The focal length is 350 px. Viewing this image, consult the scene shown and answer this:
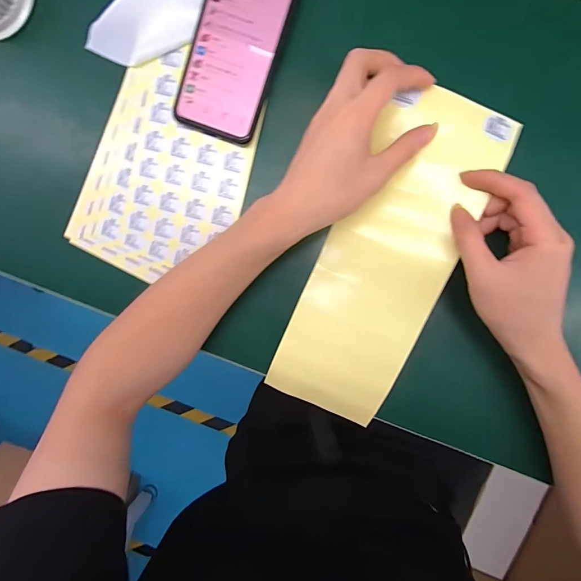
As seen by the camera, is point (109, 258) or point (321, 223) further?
point (109, 258)

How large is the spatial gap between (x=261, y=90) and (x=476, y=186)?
0.653 ft

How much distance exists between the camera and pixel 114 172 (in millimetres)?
348

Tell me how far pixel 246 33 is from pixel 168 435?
4.253 ft

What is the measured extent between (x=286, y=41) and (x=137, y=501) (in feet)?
4.55

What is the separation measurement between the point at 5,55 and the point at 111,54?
14.1cm

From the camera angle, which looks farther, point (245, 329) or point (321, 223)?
point (245, 329)

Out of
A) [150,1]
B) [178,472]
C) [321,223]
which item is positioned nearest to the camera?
[321,223]

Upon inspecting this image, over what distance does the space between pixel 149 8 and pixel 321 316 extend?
1.050 ft

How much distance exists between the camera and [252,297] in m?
0.33

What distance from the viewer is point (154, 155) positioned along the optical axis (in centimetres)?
34.0

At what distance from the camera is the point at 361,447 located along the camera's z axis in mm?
455

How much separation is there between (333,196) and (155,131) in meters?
0.19

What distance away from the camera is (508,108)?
605mm

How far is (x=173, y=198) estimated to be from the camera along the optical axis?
0.34 meters

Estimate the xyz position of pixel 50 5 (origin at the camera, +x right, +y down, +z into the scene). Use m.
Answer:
(-0.275, -0.326, 0.414)

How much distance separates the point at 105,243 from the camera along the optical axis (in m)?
0.36

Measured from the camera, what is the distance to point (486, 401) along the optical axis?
1.081 feet

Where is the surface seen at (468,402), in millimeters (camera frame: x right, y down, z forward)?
(172, 108, 338)

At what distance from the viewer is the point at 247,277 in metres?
0.30

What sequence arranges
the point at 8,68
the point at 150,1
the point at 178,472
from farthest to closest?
the point at 178,472
the point at 8,68
the point at 150,1

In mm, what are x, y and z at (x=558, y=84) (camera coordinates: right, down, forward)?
(415, -319, 539)

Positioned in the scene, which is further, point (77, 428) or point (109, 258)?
point (109, 258)
